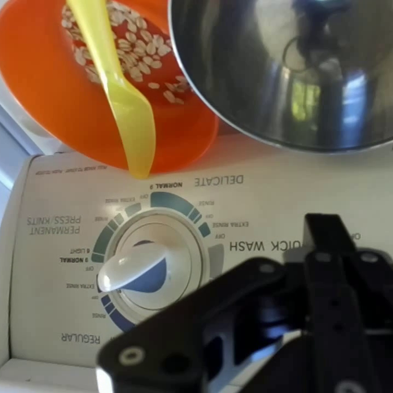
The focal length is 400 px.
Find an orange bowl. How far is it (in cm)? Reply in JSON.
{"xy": [42, 104], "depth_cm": 23.7}
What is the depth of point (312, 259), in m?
0.127
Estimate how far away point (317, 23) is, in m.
0.178
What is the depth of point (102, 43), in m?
0.179
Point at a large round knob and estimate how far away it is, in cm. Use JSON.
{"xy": [135, 267], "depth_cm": 21.7}
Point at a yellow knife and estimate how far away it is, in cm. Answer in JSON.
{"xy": [130, 120], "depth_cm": 21.6}
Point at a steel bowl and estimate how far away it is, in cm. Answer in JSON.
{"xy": [348, 81], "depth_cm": 17.9}
